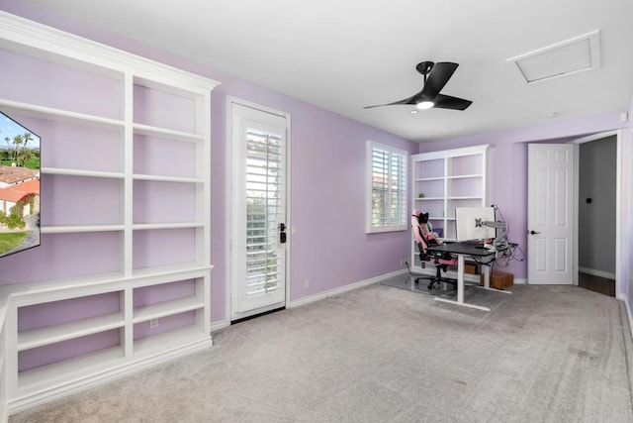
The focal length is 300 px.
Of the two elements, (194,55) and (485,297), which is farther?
(485,297)

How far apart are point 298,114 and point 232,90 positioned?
95 centimetres

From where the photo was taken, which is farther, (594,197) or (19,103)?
(594,197)

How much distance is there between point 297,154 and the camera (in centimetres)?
397

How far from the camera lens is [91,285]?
2.19 metres

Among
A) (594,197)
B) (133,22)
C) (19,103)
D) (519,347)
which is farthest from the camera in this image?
(594,197)

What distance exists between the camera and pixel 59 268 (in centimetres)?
229

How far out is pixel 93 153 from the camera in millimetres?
2430

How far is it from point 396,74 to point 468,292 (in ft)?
10.9

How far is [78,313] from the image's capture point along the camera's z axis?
238 centimetres

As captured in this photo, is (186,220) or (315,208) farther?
(315,208)

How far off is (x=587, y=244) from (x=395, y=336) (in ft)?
17.3

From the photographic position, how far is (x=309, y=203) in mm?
4133

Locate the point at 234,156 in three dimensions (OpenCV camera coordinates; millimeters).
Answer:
(-883, -600, 3299)

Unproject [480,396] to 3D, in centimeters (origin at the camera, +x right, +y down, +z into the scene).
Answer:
(111, 126, 207)

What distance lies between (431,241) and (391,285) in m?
0.99

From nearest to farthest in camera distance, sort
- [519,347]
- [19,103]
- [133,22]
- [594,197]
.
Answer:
[19,103] < [133,22] < [519,347] < [594,197]

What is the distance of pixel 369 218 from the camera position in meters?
5.10

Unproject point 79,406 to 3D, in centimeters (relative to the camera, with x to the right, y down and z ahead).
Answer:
(-153, 126, 197)

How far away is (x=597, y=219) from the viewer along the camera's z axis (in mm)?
5680

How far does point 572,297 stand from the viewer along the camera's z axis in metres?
4.33

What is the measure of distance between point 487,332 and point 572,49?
2.74 m

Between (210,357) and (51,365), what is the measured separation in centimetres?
111
